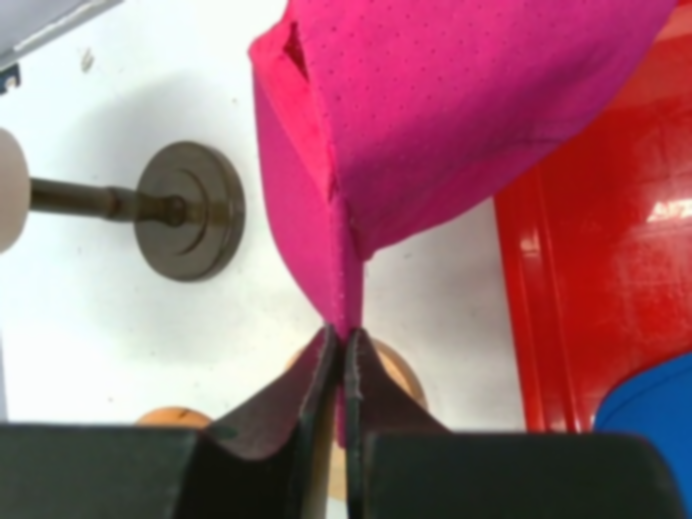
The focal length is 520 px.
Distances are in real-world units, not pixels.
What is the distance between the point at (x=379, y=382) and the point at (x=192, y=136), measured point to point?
Close to 21.7 inches.

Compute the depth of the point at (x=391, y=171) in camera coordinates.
It's roughly 5.3 inches from the lens.

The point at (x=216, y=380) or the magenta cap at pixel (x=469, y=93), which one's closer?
The magenta cap at pixel (x=469, y=93) is closer to the camera.

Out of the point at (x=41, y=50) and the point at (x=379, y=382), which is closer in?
I'd say the point at (x=379, y=382).

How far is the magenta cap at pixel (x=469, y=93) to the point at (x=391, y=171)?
roughly 1.1 inches

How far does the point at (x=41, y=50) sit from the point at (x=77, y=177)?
Estimated: 7.9 inches.

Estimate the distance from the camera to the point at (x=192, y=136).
Around 23.4 inches.

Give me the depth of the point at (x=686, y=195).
Estimated at 13.8 inches.

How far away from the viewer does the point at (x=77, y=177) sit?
Its depth is about 27.6 inches.

